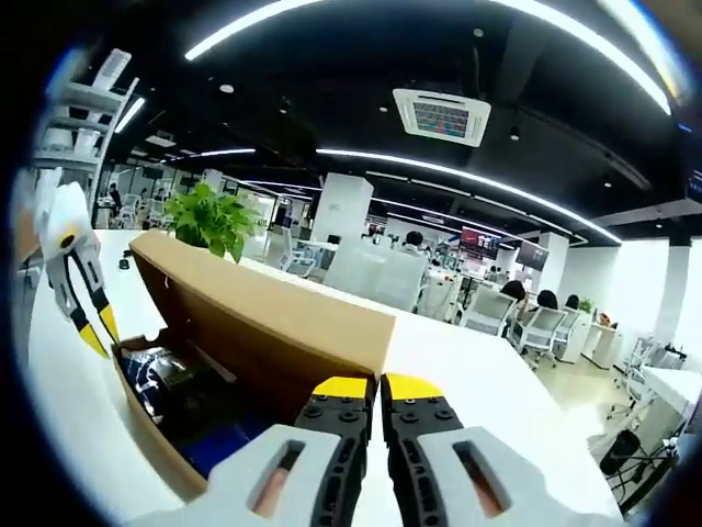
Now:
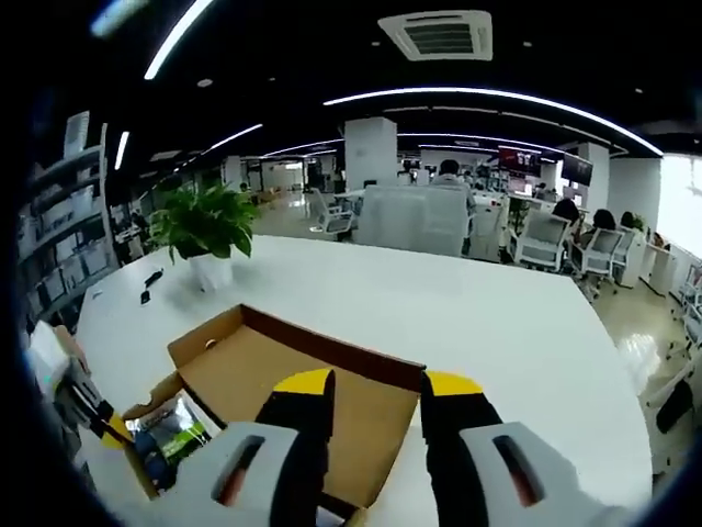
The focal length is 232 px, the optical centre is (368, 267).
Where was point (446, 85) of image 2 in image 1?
[430, 162]
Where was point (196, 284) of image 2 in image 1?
hidden
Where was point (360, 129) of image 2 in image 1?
[339, 183]
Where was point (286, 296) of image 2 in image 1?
hidden
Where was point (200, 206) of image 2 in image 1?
[213, 205]
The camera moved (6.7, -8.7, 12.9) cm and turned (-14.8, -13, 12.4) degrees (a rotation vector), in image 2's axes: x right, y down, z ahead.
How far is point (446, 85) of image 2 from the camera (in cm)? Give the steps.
Same point in image 1: (430, 162)
Lens distortion: too large to triangulate
Estimated depth: about 235.3 cm
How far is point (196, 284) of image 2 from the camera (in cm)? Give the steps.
Same point in image 1: hidden, so can't triangulate
Estimated depth: about 60.6 cm
